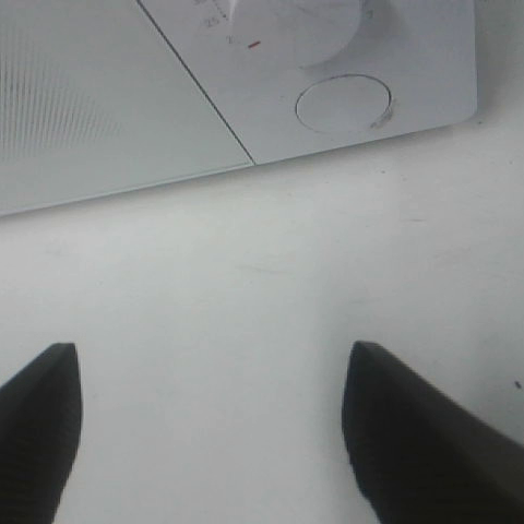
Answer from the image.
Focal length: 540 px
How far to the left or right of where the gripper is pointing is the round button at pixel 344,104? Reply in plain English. To line the gripper up with the round button at pixel 344,104, it needs to move 5.4 cm to the right.
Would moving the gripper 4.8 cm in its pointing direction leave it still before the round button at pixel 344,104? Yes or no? yes
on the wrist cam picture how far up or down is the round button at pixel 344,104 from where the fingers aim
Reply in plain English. Aligning the fingers with the round button at pixel 344,104, as seen in the wrist camera, takes a vertical move of 4.6 cm up.
